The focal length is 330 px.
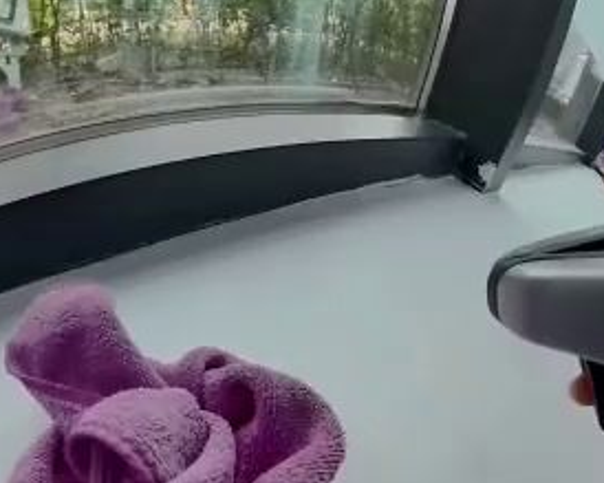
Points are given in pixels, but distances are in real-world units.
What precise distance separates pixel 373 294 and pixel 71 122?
0.235 meters

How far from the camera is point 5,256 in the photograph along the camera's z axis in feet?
0.427

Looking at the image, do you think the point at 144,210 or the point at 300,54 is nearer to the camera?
the point at 144,210

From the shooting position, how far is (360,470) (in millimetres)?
129

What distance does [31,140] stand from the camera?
18.0cm

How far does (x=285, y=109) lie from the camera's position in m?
0.327

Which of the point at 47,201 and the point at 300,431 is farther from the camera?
the point at 47,201

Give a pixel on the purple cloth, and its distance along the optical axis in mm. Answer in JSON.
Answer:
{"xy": [170, 468], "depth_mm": 62}

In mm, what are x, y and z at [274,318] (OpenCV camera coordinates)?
(-14, 41, 181)

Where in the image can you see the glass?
[18, 27]

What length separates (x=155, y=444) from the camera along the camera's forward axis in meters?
0.063

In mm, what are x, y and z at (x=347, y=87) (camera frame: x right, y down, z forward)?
(55, -168, 389)

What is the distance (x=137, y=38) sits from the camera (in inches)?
8.59

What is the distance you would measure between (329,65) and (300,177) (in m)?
0.161

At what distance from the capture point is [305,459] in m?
0.083

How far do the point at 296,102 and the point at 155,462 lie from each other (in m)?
0.339

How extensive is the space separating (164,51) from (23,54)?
10.1 cm

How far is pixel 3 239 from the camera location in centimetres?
12.7
